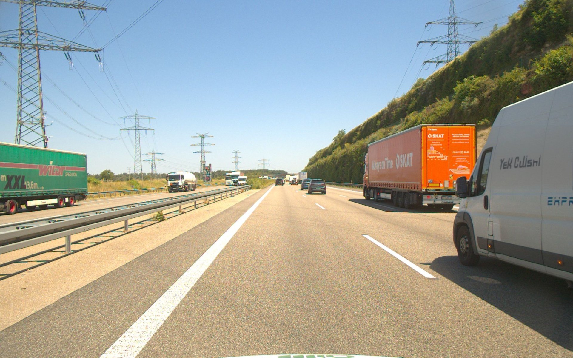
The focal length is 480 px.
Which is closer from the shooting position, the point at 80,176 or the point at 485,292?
the point at 485,292

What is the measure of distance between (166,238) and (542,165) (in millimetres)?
9057

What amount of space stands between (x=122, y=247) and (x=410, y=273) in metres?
6.52

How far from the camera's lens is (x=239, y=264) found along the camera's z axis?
874 centimetres

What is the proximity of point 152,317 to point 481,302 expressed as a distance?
3.99 metres

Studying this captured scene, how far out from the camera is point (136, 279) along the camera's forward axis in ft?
23.9

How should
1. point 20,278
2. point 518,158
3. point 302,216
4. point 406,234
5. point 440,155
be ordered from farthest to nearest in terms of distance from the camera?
point 440,155 > point 302,216 > point 406,234 > point 20,278 > point 518,158

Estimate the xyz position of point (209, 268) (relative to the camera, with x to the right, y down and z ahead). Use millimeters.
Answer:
(-1401, 1517, 8256)

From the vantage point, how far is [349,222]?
688 inches

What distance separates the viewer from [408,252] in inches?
397

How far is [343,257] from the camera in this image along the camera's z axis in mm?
9631

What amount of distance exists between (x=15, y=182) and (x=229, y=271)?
2625 cm

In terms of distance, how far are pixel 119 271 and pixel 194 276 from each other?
1.34 meters

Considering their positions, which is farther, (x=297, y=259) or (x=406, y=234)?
(x=406, y=234)

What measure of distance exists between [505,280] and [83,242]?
31.6 ft

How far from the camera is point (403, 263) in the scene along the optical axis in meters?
8.76

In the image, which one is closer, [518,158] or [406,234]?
[518,158]

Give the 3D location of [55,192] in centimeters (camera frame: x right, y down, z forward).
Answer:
(-1669, 112, 3410)

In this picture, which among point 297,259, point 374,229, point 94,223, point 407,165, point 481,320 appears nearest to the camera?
point 481,320

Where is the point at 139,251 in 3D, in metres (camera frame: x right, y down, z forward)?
(-3.22, 1.53, 10.24)

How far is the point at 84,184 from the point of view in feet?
129

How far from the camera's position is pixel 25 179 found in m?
30.0

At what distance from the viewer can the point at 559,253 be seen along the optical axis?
5895mm
